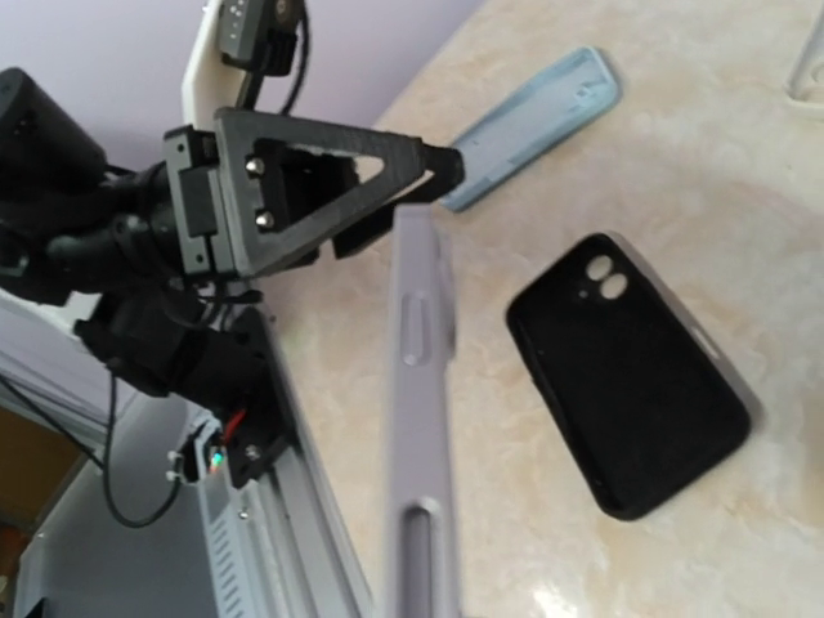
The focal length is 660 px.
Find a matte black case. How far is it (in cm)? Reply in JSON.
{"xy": [648, 415], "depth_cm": 28.5}
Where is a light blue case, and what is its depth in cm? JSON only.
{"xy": [573, 90], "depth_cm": 44.6}
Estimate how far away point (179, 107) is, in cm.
63.2
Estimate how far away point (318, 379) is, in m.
0.49
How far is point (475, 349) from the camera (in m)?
0.39
